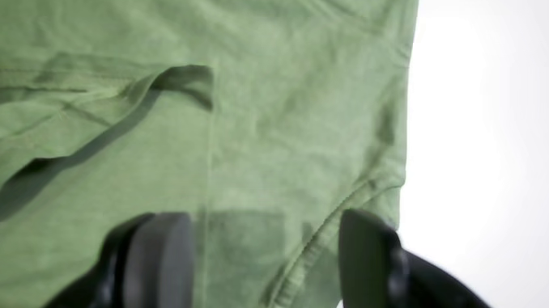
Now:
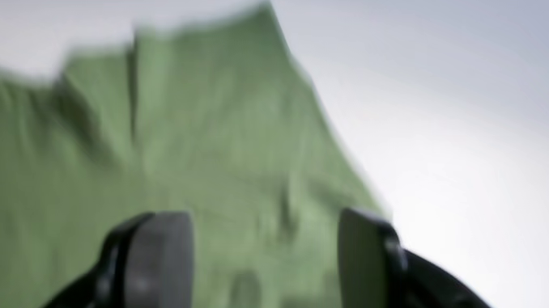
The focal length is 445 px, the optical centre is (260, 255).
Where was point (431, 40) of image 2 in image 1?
out of view
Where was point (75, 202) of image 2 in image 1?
out of view
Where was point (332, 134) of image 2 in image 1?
out of view
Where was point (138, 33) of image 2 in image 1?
out of view
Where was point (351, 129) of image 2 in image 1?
out of view
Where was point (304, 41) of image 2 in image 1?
out of view
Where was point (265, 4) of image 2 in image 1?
out of view
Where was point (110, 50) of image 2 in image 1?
out of view
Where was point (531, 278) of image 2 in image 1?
[527, 41]
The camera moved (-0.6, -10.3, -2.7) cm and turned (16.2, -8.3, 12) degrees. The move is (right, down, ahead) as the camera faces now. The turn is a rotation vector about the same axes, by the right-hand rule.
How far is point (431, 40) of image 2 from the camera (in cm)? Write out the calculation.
In image 1: out of view, so can't triangulate
Estimated depth ≈ 35.9 cm
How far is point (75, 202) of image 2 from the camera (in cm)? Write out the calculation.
In image 1: out of view, so can't triangulate
Estimated depth ≈ 27.1 cm
